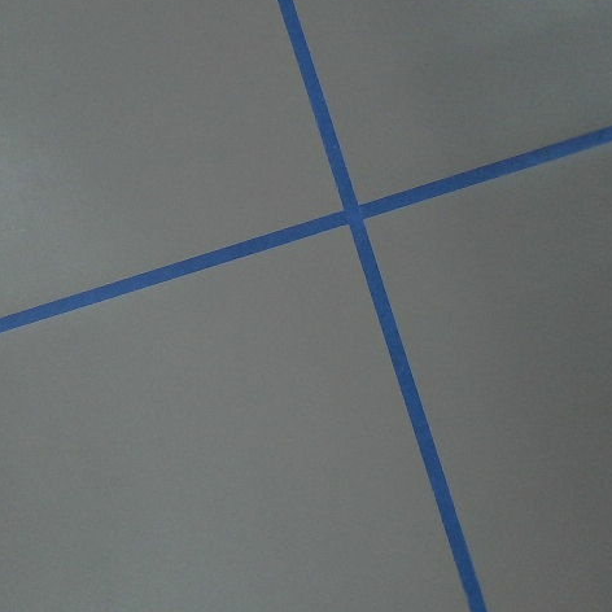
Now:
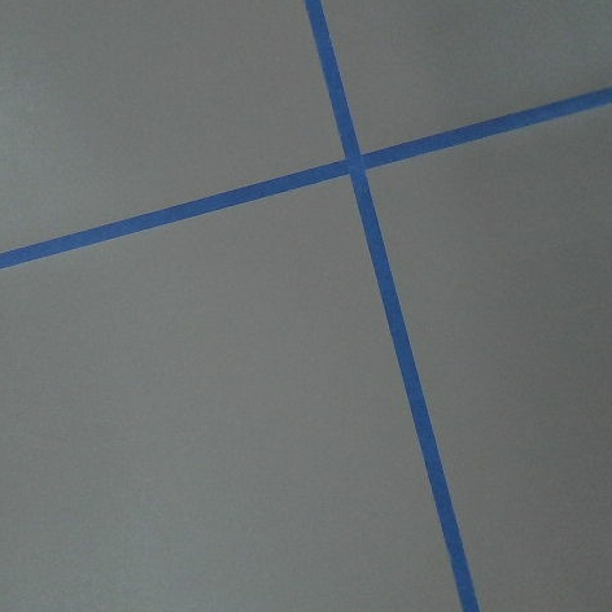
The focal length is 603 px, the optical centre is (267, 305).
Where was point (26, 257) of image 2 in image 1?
[41, 315]
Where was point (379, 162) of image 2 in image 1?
[376, 212]
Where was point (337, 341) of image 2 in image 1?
[345, 386]
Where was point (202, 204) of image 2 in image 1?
[209, 258]
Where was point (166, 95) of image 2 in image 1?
[171, 157]
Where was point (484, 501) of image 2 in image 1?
[499, 542]
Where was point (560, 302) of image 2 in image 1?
[562, 340]
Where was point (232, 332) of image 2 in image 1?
[241, 381]
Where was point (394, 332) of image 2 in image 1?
[400, 375]
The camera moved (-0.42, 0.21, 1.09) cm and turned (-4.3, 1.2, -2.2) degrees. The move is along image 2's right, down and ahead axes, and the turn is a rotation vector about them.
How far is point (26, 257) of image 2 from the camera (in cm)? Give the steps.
Same point in image 1: (41, 315)
Lens distortion: small
Corrected for the turn = (41, 315) rotated by (4.3, -1.2, 2.2) degrees = (27, 261)
Disparity in y = 261 − 257 = 4 px, too small to triangulate
Depth ≈ 40.5 cm
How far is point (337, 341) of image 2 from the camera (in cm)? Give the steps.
Same point in image 1: (345, 386)
Lens distortion: small
Corrected for the turn = (345, 386) rotated by (4.3, -1.2, 2.2) degrees = (329, 343)
Disparity in x = 329 − 337 = -8 px, too small to triangulate
Depth ≈ 38.7 cm
